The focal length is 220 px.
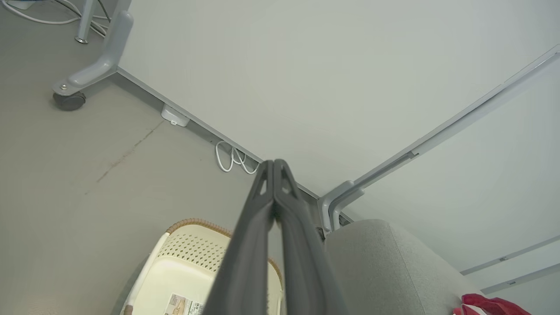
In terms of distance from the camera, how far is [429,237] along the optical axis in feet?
3.684

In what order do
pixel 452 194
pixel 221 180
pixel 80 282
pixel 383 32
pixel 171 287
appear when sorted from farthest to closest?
1. pixel 452 194
2. pixel 221 180
3. pixel 383 32
4. pixel 171 287
5. pixel 80 282

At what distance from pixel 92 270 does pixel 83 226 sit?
0.090m

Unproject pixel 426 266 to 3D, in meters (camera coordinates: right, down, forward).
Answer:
(0.389, 0.306, 0.549)

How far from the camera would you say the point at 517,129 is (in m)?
0.712

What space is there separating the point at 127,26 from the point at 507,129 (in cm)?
126.6

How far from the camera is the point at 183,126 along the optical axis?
782 mm

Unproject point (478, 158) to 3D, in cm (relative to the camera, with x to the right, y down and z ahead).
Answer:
(77.3, 2.9, 79.9)

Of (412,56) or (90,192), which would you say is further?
(412,56)

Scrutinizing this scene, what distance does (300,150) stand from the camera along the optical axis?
32.27 inches

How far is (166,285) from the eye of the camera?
44.2 centimetres

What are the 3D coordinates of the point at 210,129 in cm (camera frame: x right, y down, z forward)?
(-25.0, -7.9, 77.2)

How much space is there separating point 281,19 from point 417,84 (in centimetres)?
45.3

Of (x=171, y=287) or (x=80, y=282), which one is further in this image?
(x=171, y=287)

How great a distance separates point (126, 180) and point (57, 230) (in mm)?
168

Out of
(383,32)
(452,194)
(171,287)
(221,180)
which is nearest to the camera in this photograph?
(171,287)

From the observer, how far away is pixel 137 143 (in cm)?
61.6

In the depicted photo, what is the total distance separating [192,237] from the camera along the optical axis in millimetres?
444

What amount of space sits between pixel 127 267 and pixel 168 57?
558mm

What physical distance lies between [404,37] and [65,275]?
0.926 metres

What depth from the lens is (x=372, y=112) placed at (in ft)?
2.341

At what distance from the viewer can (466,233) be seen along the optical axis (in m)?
1.082

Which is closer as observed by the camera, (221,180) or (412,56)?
(412,56)
